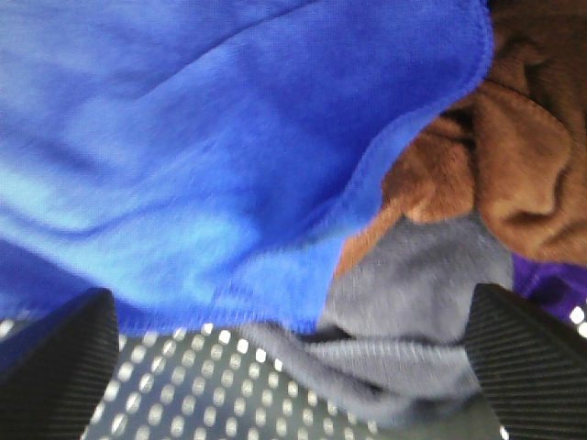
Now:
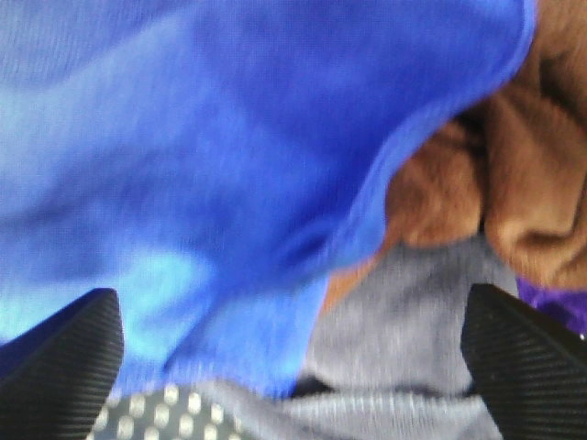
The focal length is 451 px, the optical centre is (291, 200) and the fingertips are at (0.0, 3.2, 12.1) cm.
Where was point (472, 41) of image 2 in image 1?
[449, 60]
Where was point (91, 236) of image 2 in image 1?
[165, 207]
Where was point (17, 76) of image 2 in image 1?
[115, 92]
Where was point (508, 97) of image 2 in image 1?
[494, 99]
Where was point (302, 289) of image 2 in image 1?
[313, 248]
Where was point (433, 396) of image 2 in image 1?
[429, 344]
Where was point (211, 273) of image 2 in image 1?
[255, 238]
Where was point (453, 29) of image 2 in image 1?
[435, 51]
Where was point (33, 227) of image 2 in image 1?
[123, 201]
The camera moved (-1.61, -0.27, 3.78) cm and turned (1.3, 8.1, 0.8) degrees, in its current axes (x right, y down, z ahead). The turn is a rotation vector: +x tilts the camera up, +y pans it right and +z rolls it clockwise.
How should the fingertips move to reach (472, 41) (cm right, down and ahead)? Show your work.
In image 1: (449, 60)
Lens distortion: small
Without the rotation = (449, 60) rotated by (-1.3, -8.1, -0.8) degrees = (378, 75)
Shift in x = 378 − 472 = -94 px
Pixels from centre = 378 − 291 = 87 px
Depth = (focal length × move right − pixels from centre × move ahead) ÷ shift = (451 × (-1.61) − 87 × 3.78) ÷ (-94) = (-726.11 − 328.86) ÷ (-94) = -1054.97 ÷ (-94) = 11.2 cm
Right of the camera = (x − centre x) × depth ÷ focal length = (472 − 291) × 11.2 ÷ 451 = 4.5 cm
Down from the camera = (y − centre y) × depth ÷ focal length = (41 − 200) × 11.2 ÷ 451 = -3.9 cm
From the fingertips = (right, down, depth) − fingertips = (4.5, -3.9, 11.2) − (0.0, 3.2, 12.1) = (4.5, -7.1, -0.9) cm
Is that point where the fingertips would close? no
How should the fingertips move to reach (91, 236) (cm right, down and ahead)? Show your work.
In image 1: (165, 207)
Lens distortion: small, but the point shifts too little to triangulate reliably
Estimated depth ≈ 14.1 cm
Right of the camera = (x − centre x) × depth ÷ focal length = (91 − 291) × 14.1 ÷ 451 = -6.3 cm
Down from the camera = (y − centre y) × depth ÷ focal length = (236 − 200) × 14.1 ÷ 451 = 1.1 cm
From the fingertips = (right, down, depth) − fingertips = (-6.3, 1.1, 14.1) − (0.0, 3.2, 12.1) = (-6.3, -2.1, 2.0) cm
Is that point where the fingertips would close? no
